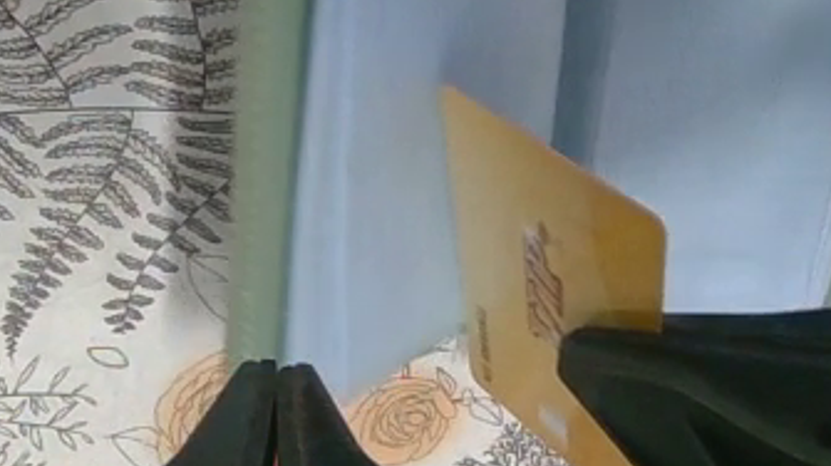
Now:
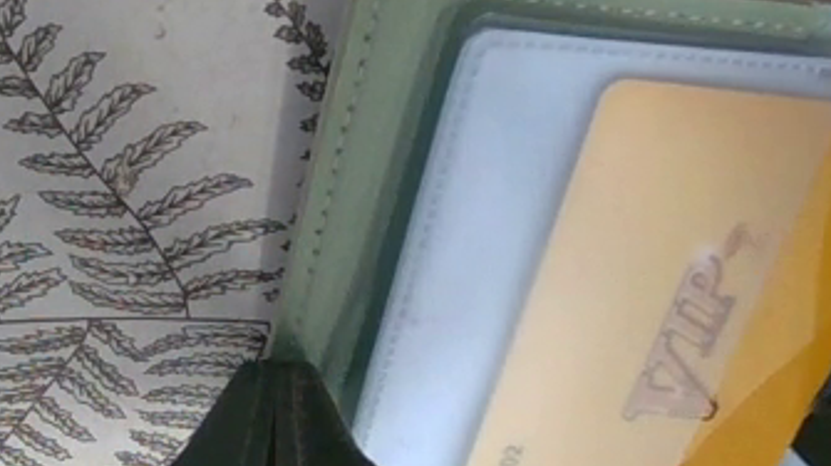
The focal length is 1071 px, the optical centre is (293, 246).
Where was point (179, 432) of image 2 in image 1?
[76, 206]
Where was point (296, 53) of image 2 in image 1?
out of view
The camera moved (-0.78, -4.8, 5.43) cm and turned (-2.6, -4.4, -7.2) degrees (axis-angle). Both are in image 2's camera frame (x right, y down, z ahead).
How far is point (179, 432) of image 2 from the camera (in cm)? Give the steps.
In image 1: (76, 206)
Lens distortion: small
Without the rotation = (76, 206) rotated by (2.6, 4.4, 7.2) degrees = (169, 137)
Shift in y = 137 - 432 = -295 px
Pixels from centre = 137 - 246 = -109 px
Depth = (focal length * move down - pixels from centre * move ahead) / shift = (1071 * (-4.8) - (-109) * 5.43) / (-295) = (-5140.8 - (-591.87)) / (-295) = -4548.93 / (-295) = 15.4 cm
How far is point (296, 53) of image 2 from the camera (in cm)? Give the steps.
In image 1: out of view, so can't triangulate
Estimated depth ~ 12.6 cm
